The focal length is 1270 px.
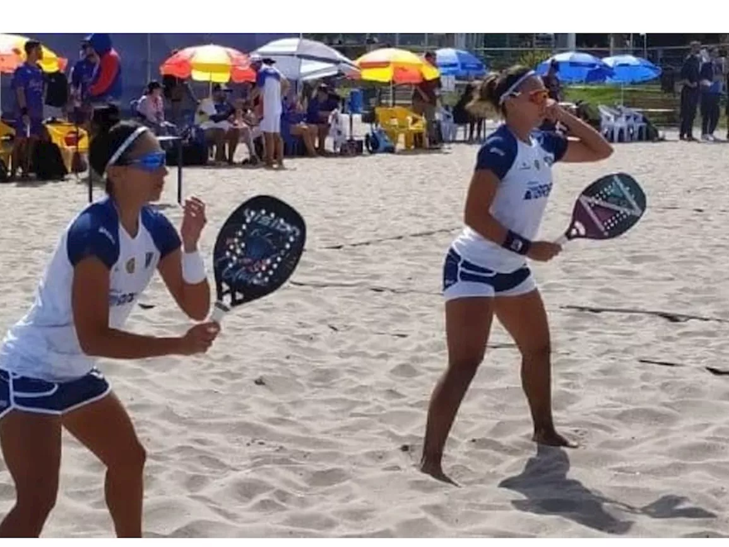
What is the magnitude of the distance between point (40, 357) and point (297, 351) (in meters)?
3.44

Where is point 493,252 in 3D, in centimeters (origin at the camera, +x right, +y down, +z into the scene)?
(51, -8, 500)

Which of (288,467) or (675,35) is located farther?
(675,35)

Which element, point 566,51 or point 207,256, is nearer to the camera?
point 207,256

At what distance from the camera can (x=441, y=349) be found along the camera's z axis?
23.0ft

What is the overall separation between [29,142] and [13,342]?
13111 mm

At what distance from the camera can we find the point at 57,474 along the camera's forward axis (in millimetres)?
3507

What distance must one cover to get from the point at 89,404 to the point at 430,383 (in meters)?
3.00

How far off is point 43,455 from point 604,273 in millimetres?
6334

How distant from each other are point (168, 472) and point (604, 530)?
1.70m

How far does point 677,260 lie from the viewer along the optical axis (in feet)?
32.1

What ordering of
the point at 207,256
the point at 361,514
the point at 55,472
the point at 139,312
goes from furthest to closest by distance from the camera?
the point at 207,256
the point at 139,312
the point at 361,514
the point at 55,472

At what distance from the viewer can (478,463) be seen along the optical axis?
5189 millimetres

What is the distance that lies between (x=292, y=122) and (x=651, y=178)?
678 cm

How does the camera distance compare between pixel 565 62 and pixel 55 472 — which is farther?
pixel 565 62

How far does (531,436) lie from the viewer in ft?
18.0

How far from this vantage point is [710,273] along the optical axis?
9.21 metres

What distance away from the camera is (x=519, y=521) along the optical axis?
4.38 meters

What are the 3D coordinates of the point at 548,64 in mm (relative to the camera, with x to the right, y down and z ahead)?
(3456, -3937, 23873)

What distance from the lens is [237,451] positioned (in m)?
5.25

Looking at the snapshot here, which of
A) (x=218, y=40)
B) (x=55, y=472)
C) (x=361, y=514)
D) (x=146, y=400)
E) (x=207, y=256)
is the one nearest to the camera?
(x=55, y=472)

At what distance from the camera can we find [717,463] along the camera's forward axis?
503 cm

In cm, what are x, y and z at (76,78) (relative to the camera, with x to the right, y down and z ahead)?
(-356, -240, 1570)
